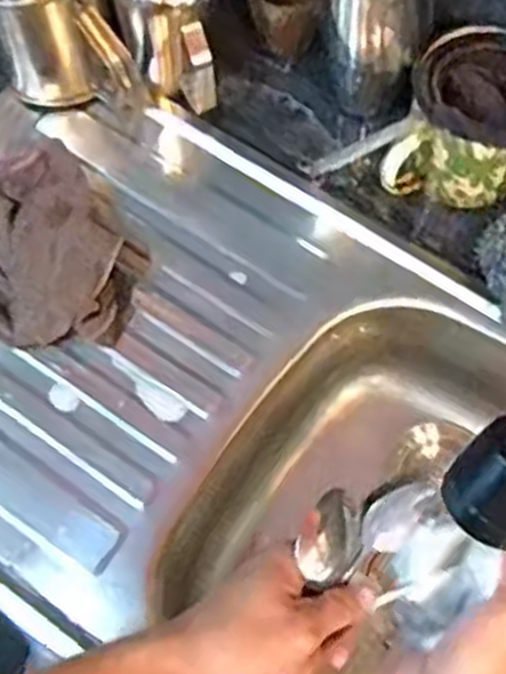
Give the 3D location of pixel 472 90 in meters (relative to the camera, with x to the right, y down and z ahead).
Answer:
(0.166, -0.187, 0.667)

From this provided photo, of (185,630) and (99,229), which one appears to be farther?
(99,229)

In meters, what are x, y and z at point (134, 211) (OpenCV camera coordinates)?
(-0.095, -0.100, 0.709)

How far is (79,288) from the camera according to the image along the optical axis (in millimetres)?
655

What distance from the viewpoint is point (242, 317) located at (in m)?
0.691

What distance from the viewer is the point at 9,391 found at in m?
0.671

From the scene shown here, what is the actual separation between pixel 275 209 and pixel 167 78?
7.10 inches

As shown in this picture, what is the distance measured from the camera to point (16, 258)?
0.662 metres

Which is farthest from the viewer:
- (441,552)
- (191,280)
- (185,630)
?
(191,280)

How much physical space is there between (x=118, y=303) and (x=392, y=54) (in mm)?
285

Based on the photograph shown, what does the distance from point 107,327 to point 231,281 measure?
0.340ft

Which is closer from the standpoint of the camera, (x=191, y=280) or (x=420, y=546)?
(x=420, y=546)

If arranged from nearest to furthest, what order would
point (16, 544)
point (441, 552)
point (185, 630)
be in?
point (185, 630)
point (441, 552)
point (16, 544)

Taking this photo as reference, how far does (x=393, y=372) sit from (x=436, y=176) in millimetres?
167

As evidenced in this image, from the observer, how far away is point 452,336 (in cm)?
73.5

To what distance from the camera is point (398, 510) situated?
52.8 cm

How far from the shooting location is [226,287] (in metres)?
0.698

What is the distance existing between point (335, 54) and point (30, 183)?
0.267 m

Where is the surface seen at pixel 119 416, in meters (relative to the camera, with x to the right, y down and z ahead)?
(-0.100, 0.059, 0.664)

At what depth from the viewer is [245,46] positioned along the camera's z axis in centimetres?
82.9

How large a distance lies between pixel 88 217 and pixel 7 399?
0.152 metres

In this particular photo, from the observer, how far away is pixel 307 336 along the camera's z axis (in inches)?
26.80

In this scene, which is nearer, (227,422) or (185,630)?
(185,630)
